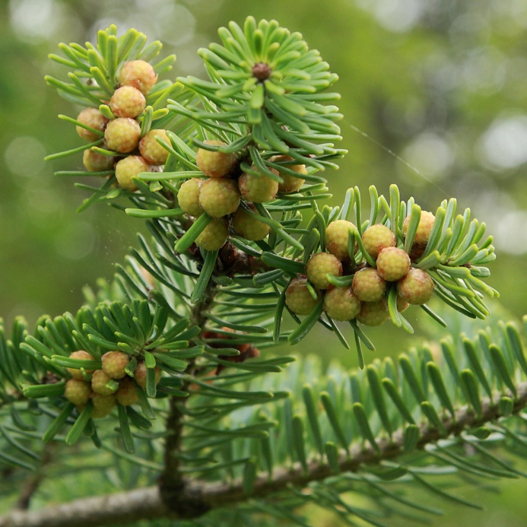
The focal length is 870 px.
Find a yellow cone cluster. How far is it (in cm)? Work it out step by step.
Location: (363, 277)
Opposite edges: (286, 295), (423, 249)
Apparent size = sqrt((423 - 286)**2 + (295 - 249)**2) = 145 px
Actual size ~ 2.3 cm
Depth = focal length * actual size / apparent size = 870 * 2.3 / 145 = 13.8 cm
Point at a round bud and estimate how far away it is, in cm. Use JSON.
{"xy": [219, 197], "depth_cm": 13.0}
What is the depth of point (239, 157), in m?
0.134
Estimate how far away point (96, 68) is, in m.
0.147
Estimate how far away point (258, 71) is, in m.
0.125
